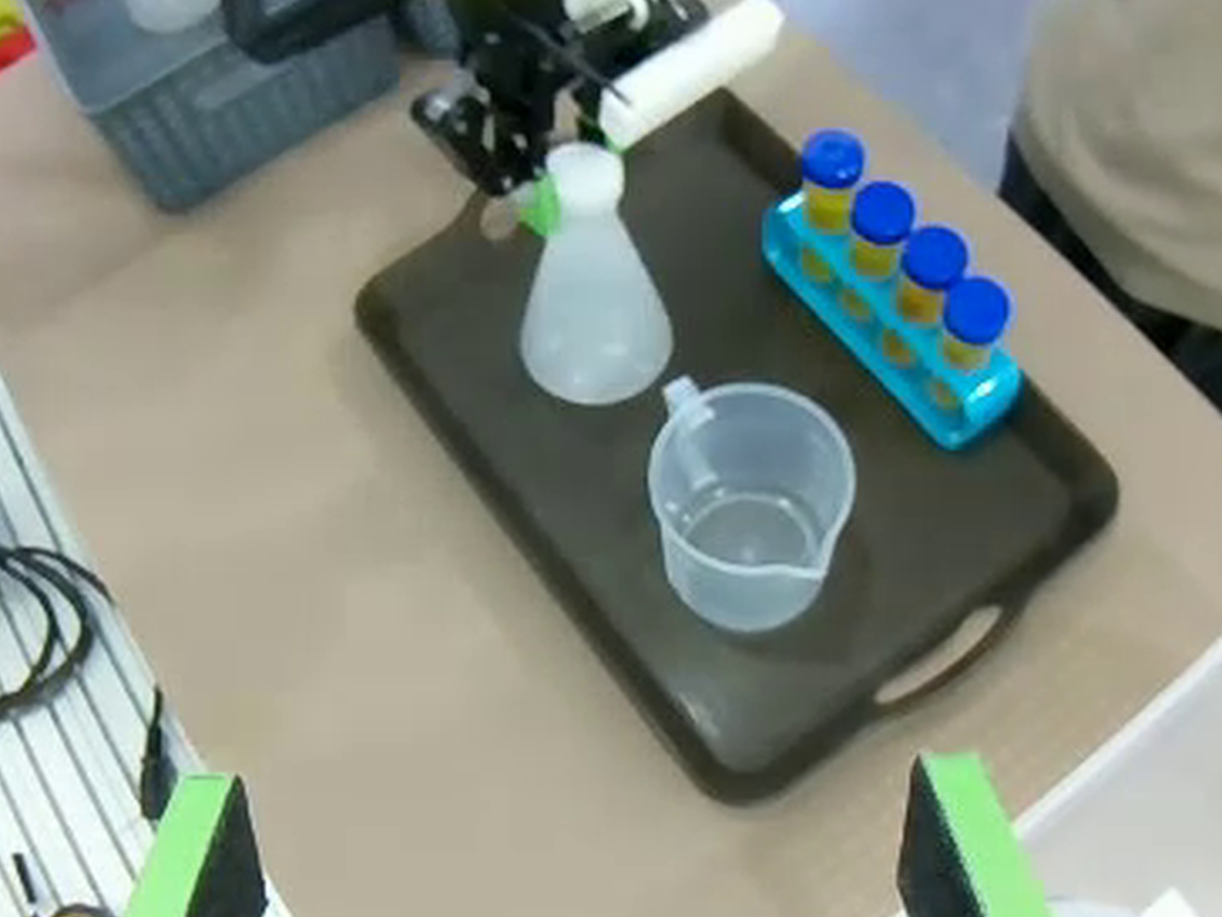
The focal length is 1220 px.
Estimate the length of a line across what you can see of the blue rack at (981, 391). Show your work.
True size ≈ 17.5 cm
Edges: (780, 204), (996, 420)
Size in the image = √((996 − 780)² + (420 − 204)²) = 305 px
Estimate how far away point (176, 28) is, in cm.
89.0
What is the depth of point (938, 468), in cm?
66.9
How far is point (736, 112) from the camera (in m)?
0.767
